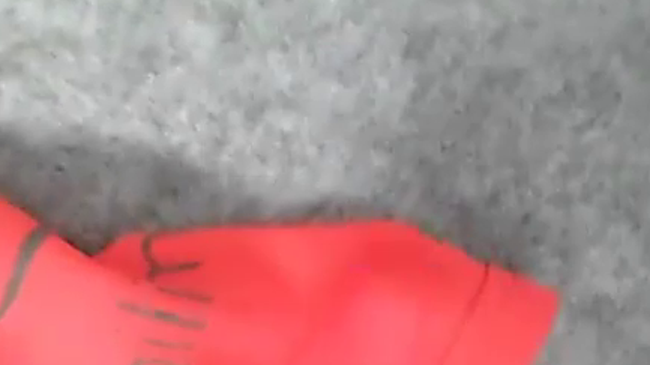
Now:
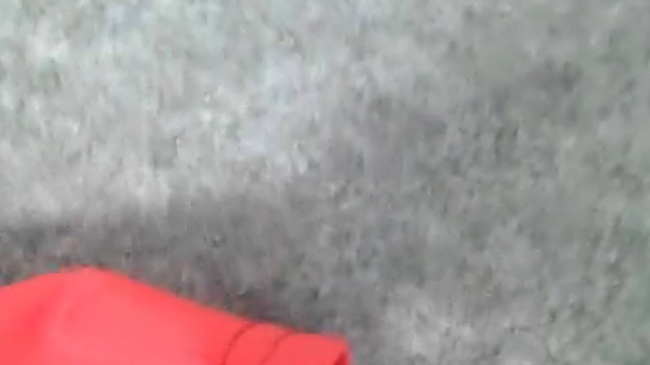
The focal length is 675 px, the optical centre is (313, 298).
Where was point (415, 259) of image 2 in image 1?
[637, 203]
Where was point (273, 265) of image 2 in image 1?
[495, 182]
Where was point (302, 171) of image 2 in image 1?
[553, 93]
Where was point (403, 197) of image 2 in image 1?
[648, 139]
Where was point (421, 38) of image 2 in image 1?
out of view
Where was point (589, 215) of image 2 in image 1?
out of view
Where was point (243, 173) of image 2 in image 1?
[496, 82]
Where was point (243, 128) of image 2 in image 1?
[511, 34]
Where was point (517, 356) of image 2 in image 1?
out of view
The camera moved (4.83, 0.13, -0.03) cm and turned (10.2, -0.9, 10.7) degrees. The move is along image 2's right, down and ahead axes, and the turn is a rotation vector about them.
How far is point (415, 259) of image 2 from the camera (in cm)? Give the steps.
Match in image 1: (637, 203)
Lens distortion: small
Without the rotation = (637, 203) rotated by (-10.2, 0.9, -10.7) degrees = (633, 264)
Disparity in x = 633 - 415 = 218 px
Pixels from centre = 633 - 313 = 320 px
Depth = (focal length * move right - pixels from centre * move ahead) / disparity = (675 * 4.83 - 320 * (-0.03)) / 218 = (3260.25 - (-9.6)) / 218 = 3269.85 / 218 = 15.0 cm
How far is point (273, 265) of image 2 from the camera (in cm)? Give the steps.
Match in image 1: (495, 182)
Lens distortion: small
Without the rotation = (495, 182) rotated by (-10.2, 0.9, -10.7) degrees = (490, 270)
Disparity in x = 490 - 273 = 217 px
Pixels from centre = 490 - 313 = 177 px
Depth = (focal length * move right - pixels from centre * move ahead) / disparity = (675 * 4.83 - 177 * (-0.03)) / 217 = (3260.25 - (-5.31)) / 217 = 3265.56 / 217 = 15.0 cm
